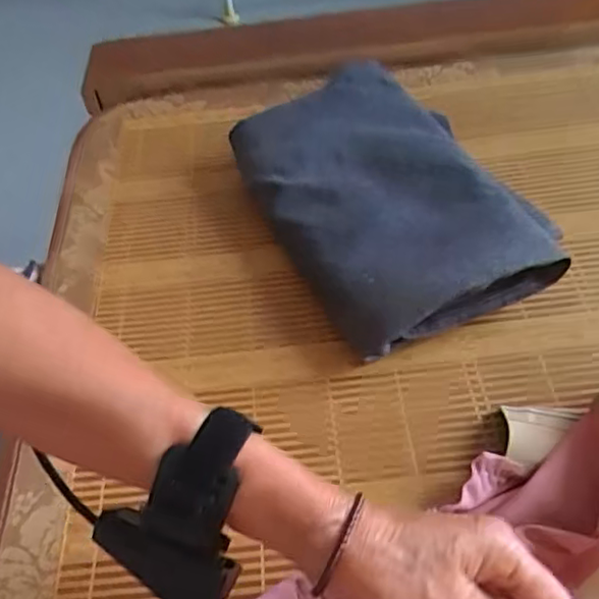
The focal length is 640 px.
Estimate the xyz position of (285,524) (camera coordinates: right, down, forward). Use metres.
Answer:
(-0.006, 0.098, 0.279)

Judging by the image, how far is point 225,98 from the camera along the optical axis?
67.0 centimetres

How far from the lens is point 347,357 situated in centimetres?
46.0

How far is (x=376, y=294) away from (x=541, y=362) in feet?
0.415

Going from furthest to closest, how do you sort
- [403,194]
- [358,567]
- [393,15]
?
1. [393,15]
2. [403,194]
3. [358,567]

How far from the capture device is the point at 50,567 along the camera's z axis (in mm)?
379

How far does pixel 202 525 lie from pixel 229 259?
26.7 centimetres

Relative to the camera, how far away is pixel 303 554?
283mm

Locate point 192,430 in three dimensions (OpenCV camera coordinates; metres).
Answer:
(-0.048, 0.058, 0.285)

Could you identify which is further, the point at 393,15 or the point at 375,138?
the point at 393,15

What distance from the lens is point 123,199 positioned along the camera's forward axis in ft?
1.918

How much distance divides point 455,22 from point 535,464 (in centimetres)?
64.2

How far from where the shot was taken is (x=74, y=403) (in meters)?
0.273

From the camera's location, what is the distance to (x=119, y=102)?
67.9 cm

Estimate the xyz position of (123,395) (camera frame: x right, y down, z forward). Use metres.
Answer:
(-0.077, 0.042, 0.279)

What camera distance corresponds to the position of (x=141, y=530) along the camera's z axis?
30.6 cm

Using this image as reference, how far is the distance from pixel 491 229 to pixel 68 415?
0.309 m

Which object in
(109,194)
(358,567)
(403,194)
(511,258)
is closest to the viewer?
(358,567)

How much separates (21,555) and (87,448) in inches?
5.89

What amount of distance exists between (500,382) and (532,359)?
3.0cm

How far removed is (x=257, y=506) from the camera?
28.1 cm

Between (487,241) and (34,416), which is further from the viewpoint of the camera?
(487,241)

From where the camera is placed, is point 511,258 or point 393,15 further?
point 393,15
